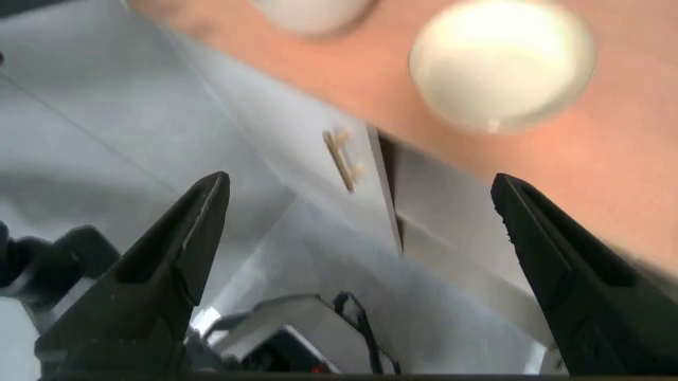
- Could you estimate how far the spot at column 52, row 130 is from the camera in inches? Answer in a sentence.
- The spot at column 52, row 130 appears at a camera distance of 22.2 inches.
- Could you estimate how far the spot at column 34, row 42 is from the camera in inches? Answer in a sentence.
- The spot at column 34, row 42 appears at a camera distance of 19.6 inches.
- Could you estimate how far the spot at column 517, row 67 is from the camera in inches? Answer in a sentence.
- The spot at column 517, row 67 appears at a camera distance of 13.1 inches.
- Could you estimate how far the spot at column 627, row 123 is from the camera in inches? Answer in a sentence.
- The spot at column 627, row 123 appears at a camera distance of 11.2 inches.
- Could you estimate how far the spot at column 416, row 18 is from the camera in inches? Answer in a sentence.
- The spot at column 416, row 18 appears at a camera distance of 15.4 inches.
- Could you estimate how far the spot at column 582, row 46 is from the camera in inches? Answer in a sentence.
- The spot at column 582, row 46 appears at a camera distance of 11.9 inches.
